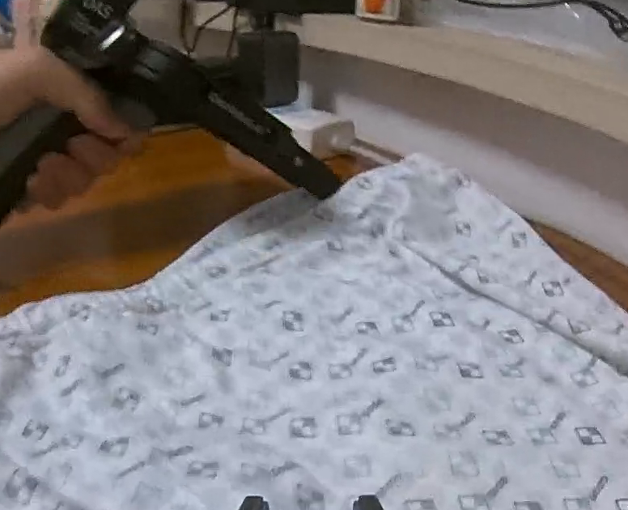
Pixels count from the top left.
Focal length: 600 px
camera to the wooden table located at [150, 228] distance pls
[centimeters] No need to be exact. 38 centimeters.
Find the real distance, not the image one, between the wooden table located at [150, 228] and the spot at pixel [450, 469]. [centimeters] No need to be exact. 25 centimeters.
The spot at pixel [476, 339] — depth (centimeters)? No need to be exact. 26 centimeters.
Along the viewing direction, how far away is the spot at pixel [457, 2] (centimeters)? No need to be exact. 46 centimeters.
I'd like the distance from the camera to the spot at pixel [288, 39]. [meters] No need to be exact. 0.51 meters.
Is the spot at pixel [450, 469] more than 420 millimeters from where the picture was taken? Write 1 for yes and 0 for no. 0
